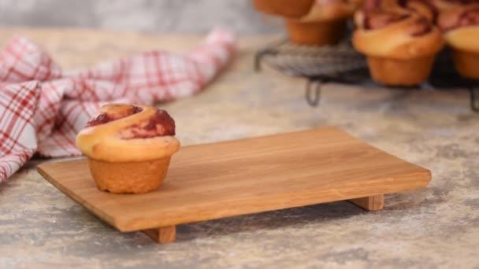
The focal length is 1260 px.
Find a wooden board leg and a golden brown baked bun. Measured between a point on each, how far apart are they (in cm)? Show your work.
Wooden board leg: pixel (370, 202), depth ≈ 91.9 cm
Golden brown baked bun: pixel (128, 147), depth ≈ 84.5 cm
Gap across the image ≈ 17.5 cm
Depth gap = 91.9 − 84.5 = 7.4 cm
Distance = √(gap across the image² + depth gap²) = √(17.5² + 7.4²) = 19.0 cm
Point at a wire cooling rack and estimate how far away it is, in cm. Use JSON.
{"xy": [350, 68], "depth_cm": 135.0}
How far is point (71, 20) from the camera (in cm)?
170.8
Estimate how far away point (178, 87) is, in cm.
128.6
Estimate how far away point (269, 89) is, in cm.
134.2
